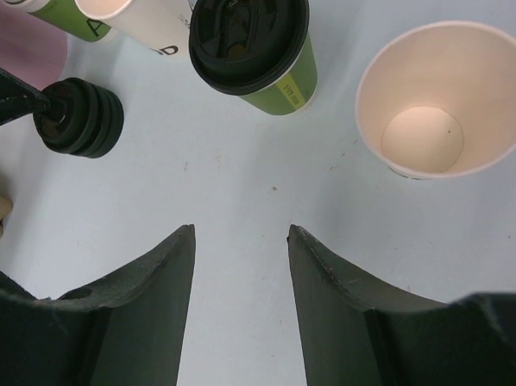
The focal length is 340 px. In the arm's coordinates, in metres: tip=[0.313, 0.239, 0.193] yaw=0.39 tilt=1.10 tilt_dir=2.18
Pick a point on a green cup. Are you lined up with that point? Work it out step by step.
Green cup: at (250, 45)
Spot straight below the gripper: (321, 240)
Gap right in the image ≈ -0.014 m
Gap up in the image ≈ 0.122 m
Image right, in the arm's axes = (cos(yaw), sin(yaw)) = (cos(0.39), sin(0.39)) = (0.925, 0.380)
Image up, in the arm's axes = (-sin(yaw), cos(yaw)) = (-0.380, 0.925)
Move = gap right × image right + gap up × image up = -0.014 × (0.925, 0.380) + 0.122 × (-0.380, 0.925) = (-0.059, 0.108) m
New position = tip + move = (0.313, 0.239) + (-0.059, 0.108) = (0.254, 0.347) m
Distance to move = √((-0.059)² + 0.108²) = 0.123 m
Lined up (within 0.02 m)? 0.123 ≥ 0.02, so no
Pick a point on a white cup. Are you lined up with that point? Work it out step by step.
White cup: at (436, 105)
Spot straight below the gripper: (321, 240)
Gap right in the image ≈ 0.101 m
Gap up in the image ≈ 0.108 m
Image right, in the arm's axes = (cos(yaw), sin(yaw)) = (cos(0.39), sin(0.39)) = (0.925, 0.380)
Image up, in the arm's axes = (-sin(yaw), cos(yaw)) = (-0.380, 0.925)
Move = gap right × image right + gap up × image up = 0.101 × (0.925, 0.380) + 0.108 × (-0.380, 0.925) = (0.052, 0.138) m
New position = tip + move = (0.313, 0.239) + (0.052, 0.138) = (0.365, 0.377) m
Distance to move = √(0.052² + 0.138²) = 0.147 m
Lined up (within 0.02 m)? 0.147 ≥ 0.02, so no
